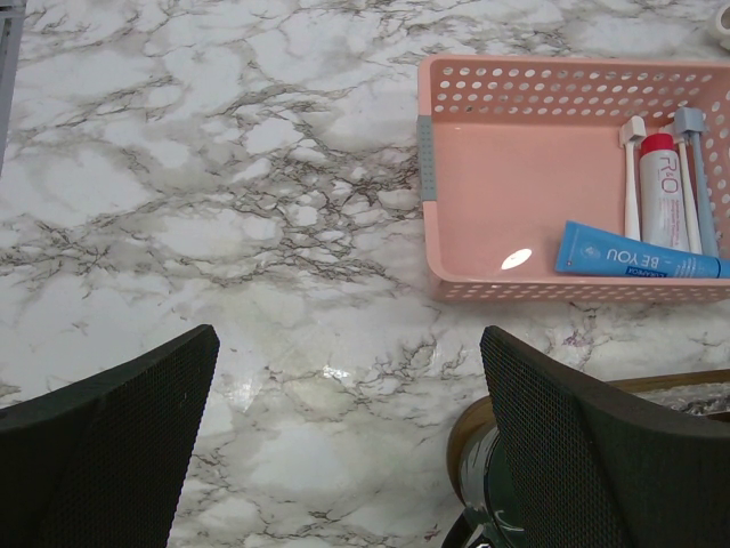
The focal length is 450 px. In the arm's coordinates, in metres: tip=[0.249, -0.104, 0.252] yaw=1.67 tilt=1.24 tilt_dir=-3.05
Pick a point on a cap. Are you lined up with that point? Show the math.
Cap: pixel (659, 142)
Going straight down, the gripper lands at: (349, 403)
Gap right in the image: about 0.294 m
Gap up in the image: about 0.241 m
Image right, in the arm's axes = (cos(yaw), sin(yaw)) = (cos(1.67), sin(1.67)) = (-0.099, 0.995)
Image up, in the arm's axes = (-sin(yaw), cos(yaw)) = (-0.995, -0.099)
Move = gap right * image right + gap up * image up = 0.294 * (-0.099, 0.995) + 0.241 * (-0.995, -0.099) = (-0.269, 0.269) m
Goal = tip + move = (0.249, -0.104) + (-0.269, 0.269) = (-0.020, 0.165) m
Length of the move = sqrt((-0.269)^2 + 0.269^2) = 0.380 m
Lined up (within 0.02 m)? 0.380 >= 0.02, so no
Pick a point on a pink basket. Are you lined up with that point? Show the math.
Pink basket: pixel (520, 153)
Going straight down, the gripper lands at: (349, 403)
Gap right in the image: about 0.169 m
Gap up in the image: about 0.245 m
Image right, in the arm's axes = (cos(yaw), sin(yaw)) = (cos(1.67), sin(1.67)) = (-0.099, 0.995)
Image up, in the arm's axes = (-sin(yaw), cos(yaw)) = (-0.995, -0.099)
Move = gap right * image right + gap up * image up = 0.169 * (-0.099, 0.995) + 0.245 * (-0.995, -0.099) = (-0.261, 0.144) m
Goal = tip + move = (0.249, -0.104) + (-0.261, 0.144) = (-0.012, 0.040) m
Length of the move = sqrt((-0.261)^2 + 0.144^2) = 0.298 m
Lined up (within 0.02 m)? 0.298 >= 0.02, so no
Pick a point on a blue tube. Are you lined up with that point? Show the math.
Blue tube: pixel (591, 251)
Going straight down, the gripper lands at: (349, 403)
Gap right in the image: about 0.212 m
Gap up in the image: about 0.129 m
Image right, in the arm's axes = (cos(yaw), sin(yaw)) = (cos(1.67), sin(1.67)) = (-0.099, 0.995)
Image up, in the arm's axes = (-sin(yaw), cos(yaw)) = (-0.995, -0.099)
Move = gap right * image right + gap up * image up = 0.212 * (-0.099, 0.995) + 0.129 * (-0.995, -0.099) = (-0.149, 0.198) m
Goal = tip + move = (0.249, -0.104) + (-0.149, 0.198) = (0.100, 0.094) m
Length of the move = sqrt((-0.149)^2 + 0.198^2) = 0.248 m
Lined up (within 0.02 m)? 0.248 >= 0.02, so no
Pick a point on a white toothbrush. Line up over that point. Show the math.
White toothbrush: pixel (632, 131)
Going straight down, the gripper lands at: (349, 403)
Gap right in the image: about 0.274 m
Gap up in the image: about 0.257 m
Image right, in the arm's axes = (cos(yaw), sin(yaw)) = (cos(1.67), sin(1.67)) = (-0.099, 0.995)
Image up, in the arm's axes = (-sin(yaw), cos(yaw)) = (-0.995, -0.099)
Move = gap right * image right + gap up * image up = 0.274 * (-0.099, 0.995) + 0.257 * (-0.995, -0.099) = (-0.283, 0.247) m
Goal = tip + move = (0.249, -0.104) + (-0.283, 0.247) = (-0.034, 0.143) m
Length of the move = sqrt((-0.283)^2 + 0.247^2) = 0.376 m
Lined up before the move (within 0.02 m)? 0.376 >= 0.02, so no
